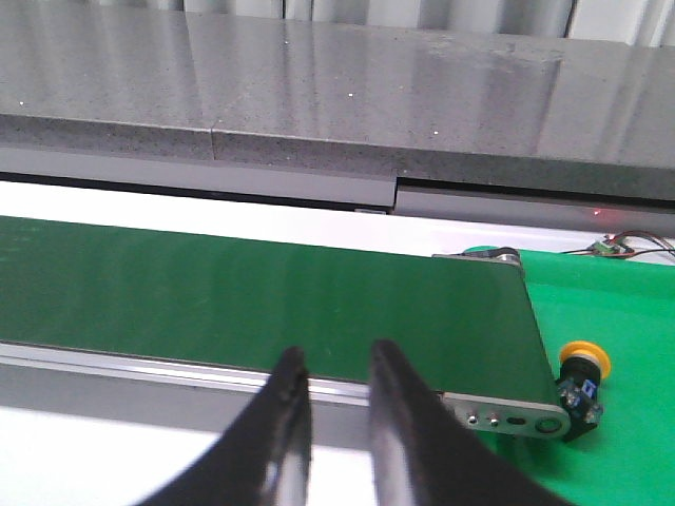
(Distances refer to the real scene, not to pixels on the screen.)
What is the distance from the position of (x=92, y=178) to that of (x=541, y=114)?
58.5cm

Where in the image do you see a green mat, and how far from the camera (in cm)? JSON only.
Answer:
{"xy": [622, 306], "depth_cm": 51.4}

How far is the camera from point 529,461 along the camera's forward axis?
14.61 inches

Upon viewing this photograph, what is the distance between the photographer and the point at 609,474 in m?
0.365

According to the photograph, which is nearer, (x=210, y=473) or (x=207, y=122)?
(x=210, y=473)

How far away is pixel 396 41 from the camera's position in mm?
971

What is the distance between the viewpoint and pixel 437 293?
1.367 feet

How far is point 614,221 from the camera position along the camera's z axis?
0.624m

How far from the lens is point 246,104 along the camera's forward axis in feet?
2.197

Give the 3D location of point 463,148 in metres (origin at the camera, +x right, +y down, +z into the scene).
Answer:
(0.146, -0.105, 0.587)

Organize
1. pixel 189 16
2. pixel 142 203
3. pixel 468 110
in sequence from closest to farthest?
pixel 142 203, pixel 468 110, pixel 189 16

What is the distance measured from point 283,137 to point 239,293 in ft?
0.808

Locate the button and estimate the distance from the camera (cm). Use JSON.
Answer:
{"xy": [583, 371], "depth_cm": 39.8}

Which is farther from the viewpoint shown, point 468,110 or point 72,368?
point 468,110

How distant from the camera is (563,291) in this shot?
52.8 cm

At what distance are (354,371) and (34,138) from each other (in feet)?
1.673

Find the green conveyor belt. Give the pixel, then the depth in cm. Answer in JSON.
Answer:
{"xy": [264, 306], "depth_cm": 39.6}

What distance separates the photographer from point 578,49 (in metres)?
0.983

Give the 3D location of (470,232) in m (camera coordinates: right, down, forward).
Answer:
(0.162, -0.010, 0.617)

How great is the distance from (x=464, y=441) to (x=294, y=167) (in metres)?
0.555
